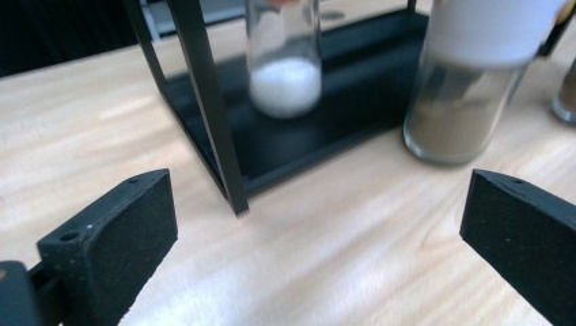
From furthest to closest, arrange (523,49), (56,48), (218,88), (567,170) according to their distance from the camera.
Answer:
(56,48), (567,170), (523,49), (218,88)

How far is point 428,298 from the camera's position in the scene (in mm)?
152

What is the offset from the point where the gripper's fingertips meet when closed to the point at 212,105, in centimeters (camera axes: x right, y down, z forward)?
(-4.5, -3.5, 2.4)

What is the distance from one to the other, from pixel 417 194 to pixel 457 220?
0.028 m

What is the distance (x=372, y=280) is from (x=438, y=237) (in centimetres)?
5.1

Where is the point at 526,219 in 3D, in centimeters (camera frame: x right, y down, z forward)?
(5.4, 1.3, 6.7)

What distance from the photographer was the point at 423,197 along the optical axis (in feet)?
0.655

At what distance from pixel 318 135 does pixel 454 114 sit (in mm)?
97

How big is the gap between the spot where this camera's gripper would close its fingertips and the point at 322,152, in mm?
108

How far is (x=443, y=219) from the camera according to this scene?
0.610 ft

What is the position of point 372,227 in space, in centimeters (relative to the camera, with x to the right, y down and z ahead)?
(5.3, 4.0, 18.5)

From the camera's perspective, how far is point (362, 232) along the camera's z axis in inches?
7.19

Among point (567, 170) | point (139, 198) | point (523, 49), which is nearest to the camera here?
point (139, 198)

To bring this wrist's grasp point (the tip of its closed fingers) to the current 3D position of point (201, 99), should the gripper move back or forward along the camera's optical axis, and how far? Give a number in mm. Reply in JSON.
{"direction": "forward", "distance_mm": 20}

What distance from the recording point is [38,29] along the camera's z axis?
1518 millimetres

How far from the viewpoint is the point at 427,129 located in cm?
20.5

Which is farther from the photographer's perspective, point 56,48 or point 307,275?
point 56,48

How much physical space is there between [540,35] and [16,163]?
38.3 cm

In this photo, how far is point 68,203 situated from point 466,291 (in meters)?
0.265

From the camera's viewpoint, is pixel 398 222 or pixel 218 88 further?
pixel 398 222

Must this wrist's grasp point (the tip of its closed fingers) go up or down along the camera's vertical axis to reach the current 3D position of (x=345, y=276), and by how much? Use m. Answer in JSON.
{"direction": "down", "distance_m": 0.055}

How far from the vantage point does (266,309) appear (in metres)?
0.153

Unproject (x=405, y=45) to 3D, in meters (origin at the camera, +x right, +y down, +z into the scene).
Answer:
(0.143, -0.144, 0.357)

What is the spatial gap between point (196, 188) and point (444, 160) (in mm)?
183

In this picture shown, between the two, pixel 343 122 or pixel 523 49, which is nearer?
pixel 523 49

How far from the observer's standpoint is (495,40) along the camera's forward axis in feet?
0.495

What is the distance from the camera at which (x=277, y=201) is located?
205 mm
